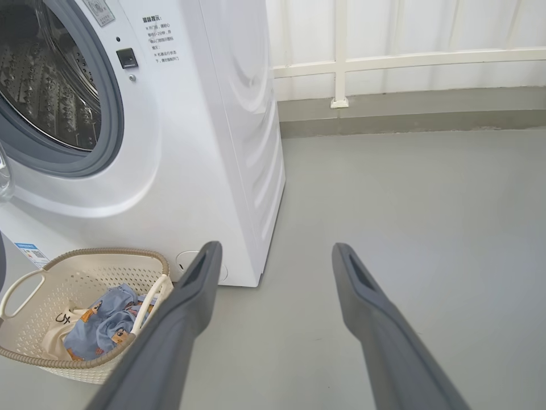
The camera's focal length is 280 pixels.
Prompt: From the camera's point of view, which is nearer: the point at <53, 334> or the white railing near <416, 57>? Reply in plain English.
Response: In the comparison between the point at <53, 334> and the white railing near <416, 57>, the closer to the camera is the point at <53, 334>.

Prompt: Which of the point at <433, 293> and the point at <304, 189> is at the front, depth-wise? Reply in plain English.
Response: Depth-wise, of the point at <433, 293> and the point at <304, 189>, the nearer is the point at <433, 293>.

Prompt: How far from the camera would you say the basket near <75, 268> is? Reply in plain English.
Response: The basket near <75, 268> is at a depth of 56.3 cm.

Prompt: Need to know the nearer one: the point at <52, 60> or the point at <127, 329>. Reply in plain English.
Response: Between the point at <52, 60> and the point at <127, 329>, the one that comes first in depth is the point at <127, 329>.

